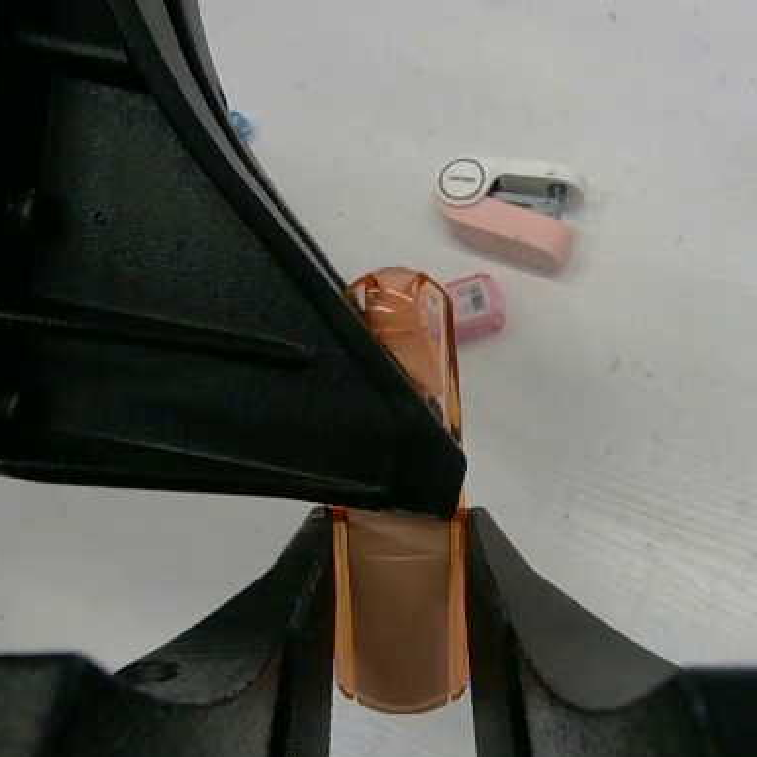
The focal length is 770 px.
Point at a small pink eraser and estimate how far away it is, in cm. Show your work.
Location: (471, 306)
Edges: (470, 276), (484, 335)
Size in the image = √((484 - 470)² + (335 - 276)²) = 61 px
True size ≈ 2.7 cm
Distance from the camera = focal length × true size / size in the image = 770 × 2.7 / 61 = 34.1 cm
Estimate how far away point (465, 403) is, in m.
0.341
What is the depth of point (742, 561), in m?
0.295
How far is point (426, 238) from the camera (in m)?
0.370
